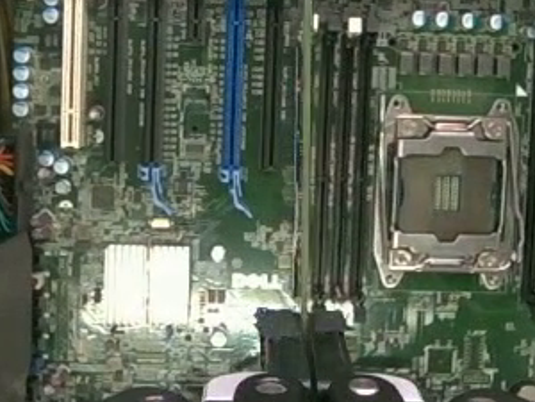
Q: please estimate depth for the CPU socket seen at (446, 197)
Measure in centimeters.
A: 37.5
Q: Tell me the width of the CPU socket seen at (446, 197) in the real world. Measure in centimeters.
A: 7.7
